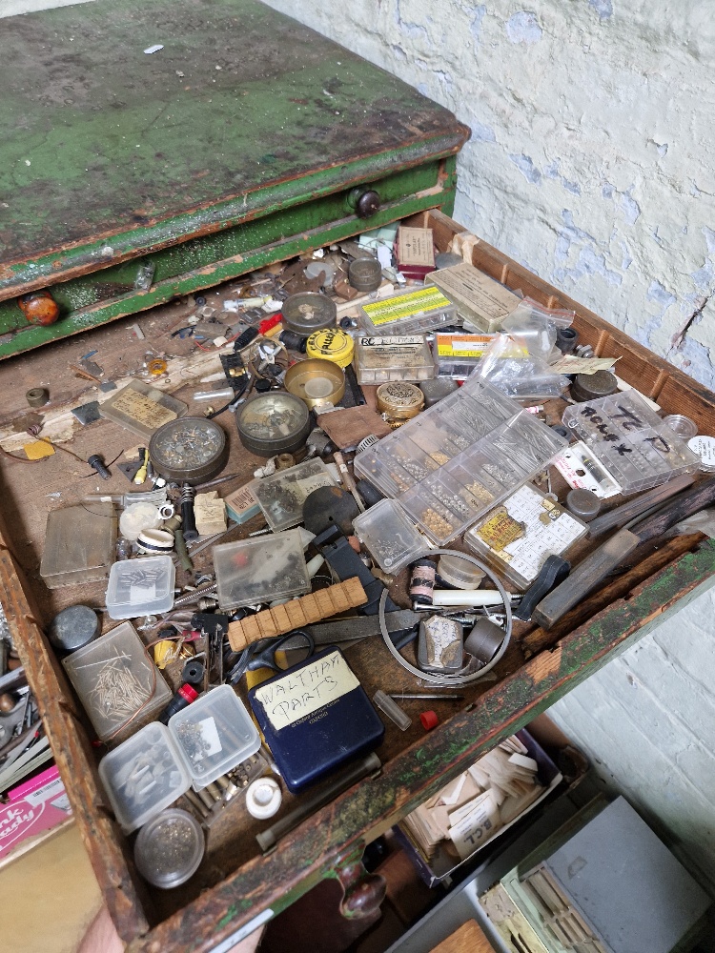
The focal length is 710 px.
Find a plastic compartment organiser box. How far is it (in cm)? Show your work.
Pixel: (459, 457)
Opposite edges: (377, 488), (545, 425)
Apparent size = sqrt((545 - 377)^2 + (488 - 425)^2) = 179 px
Physical size ≈ 15.6 cm
Depth = focal length * physical size / apparent size = 710 * 15.6 / 179 = 61.9 cm
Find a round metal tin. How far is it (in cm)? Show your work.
Pixel: (189, 450)
Opposite edges: (149, 452), (228, 448)
Apparent size = sqrt((228 - 149)^2 + (452 - 448)^2) = 79 px
Physical size ≈ 6.9 cm
Depth = focal length * physical size / apparent size = 710 * 6.9 / 79 = 62.0 cm
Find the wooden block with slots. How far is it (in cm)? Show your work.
Pixel: (296, 614)
Opposite edges: (229, 638), (363, 589)
Apparent size = sqrt((363 - 229)^2 + (638 - 589)^2) = 143 px
Physical size ≈ 10.6 cm
Depth = focal length * physical size / apparent size = 710 * 10.6 / 143 = 52.6 cm
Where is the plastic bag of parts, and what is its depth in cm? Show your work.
Pixel: (519, 371)
Opposite edges: (484, 354), (561, 392)
Apparent size = sqrt((561 - 484)^2 + (392 - 354)^2) = 86 px
Physical size ≈ 8.2 cm
Depth = focal length * physical size / apparent size = 710 * 8.2 / 86 = 67.7 cm
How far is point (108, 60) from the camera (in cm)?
84.2
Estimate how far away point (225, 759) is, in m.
0.47
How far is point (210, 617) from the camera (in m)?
0.53
